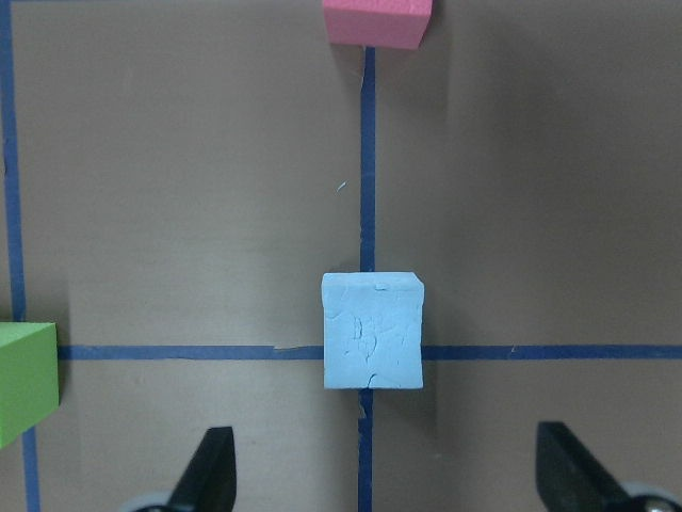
[request] Check whether the distance from the camera to the surface at (137,306) is below 10cm. Reply YES or NO.
[reply] NO
[request] What is the distance between the camera and the surface at (354,114), in centimeters?
[reply] 32.7cm
[request] Estimate depth: the surface at (614,300). Use centimeters.
[reply] 33.6cm
[request] How far away from the viewer does the surface at (111,239) sit, in centimeters?
[reply] 33.7cm
[request] What's the z-distance of the surface at (441,378) from the camera, in centimeters?
[reply] 34.4cm
